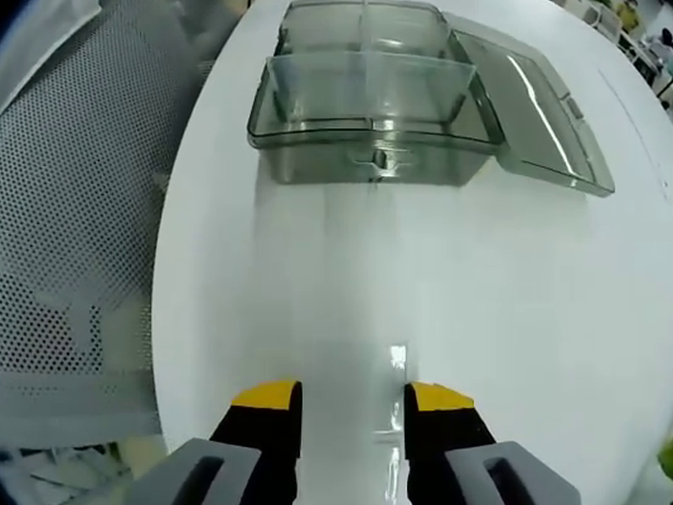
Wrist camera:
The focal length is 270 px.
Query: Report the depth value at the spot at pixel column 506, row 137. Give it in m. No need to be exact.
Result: Somewhere near 0.10 m.
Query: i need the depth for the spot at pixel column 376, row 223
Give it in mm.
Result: Roughly 139 mm from the viewpoint.
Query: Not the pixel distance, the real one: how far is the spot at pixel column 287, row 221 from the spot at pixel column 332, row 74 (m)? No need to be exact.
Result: 0.09 m
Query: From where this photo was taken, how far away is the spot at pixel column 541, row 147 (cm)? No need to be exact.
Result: Looks like 12 cm.
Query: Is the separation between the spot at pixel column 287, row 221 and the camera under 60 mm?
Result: no
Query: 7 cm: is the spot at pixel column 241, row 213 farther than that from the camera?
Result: yes
